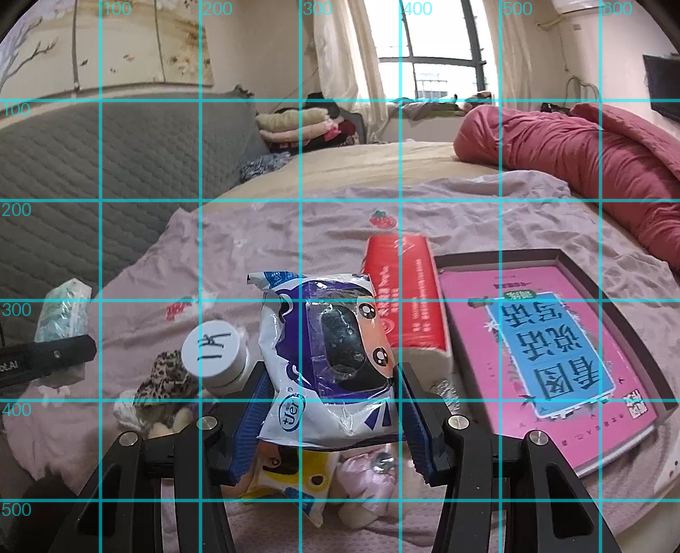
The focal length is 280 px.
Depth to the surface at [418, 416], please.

~7.8 cm

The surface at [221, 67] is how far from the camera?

~156.2 cm

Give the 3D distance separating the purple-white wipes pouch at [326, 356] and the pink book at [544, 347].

~25.3 cm

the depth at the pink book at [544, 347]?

~22.9 cm

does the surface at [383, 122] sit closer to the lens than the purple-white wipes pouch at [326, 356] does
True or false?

False

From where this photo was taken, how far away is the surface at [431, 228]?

~49.2 cm

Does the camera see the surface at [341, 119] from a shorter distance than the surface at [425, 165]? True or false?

False

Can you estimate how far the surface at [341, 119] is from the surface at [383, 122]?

~41.2 cm

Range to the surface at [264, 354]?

~11.1 cm

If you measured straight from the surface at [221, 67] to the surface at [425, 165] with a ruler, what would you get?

~179.1 cm

